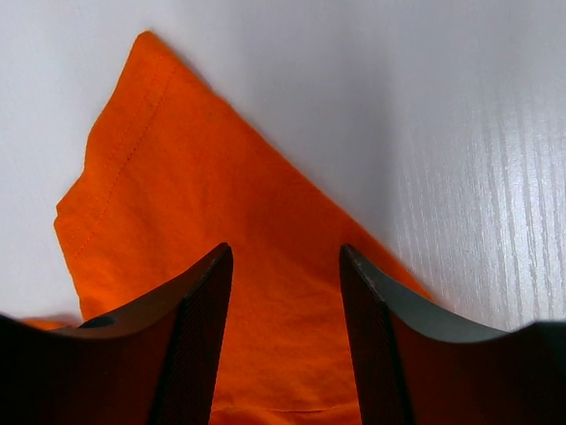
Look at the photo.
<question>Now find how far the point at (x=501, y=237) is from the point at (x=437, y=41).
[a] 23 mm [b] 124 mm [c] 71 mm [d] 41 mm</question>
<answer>[c]</answer>
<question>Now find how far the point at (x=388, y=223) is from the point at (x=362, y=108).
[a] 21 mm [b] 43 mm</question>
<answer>[b]</answer>
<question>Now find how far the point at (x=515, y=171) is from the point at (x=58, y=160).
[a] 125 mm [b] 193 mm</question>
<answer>[b]</answer>
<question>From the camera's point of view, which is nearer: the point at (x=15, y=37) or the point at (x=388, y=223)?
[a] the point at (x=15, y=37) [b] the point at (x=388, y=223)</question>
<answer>[b]</answer>
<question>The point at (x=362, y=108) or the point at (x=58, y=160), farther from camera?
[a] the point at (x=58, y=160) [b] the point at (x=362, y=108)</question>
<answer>[a]</answer>
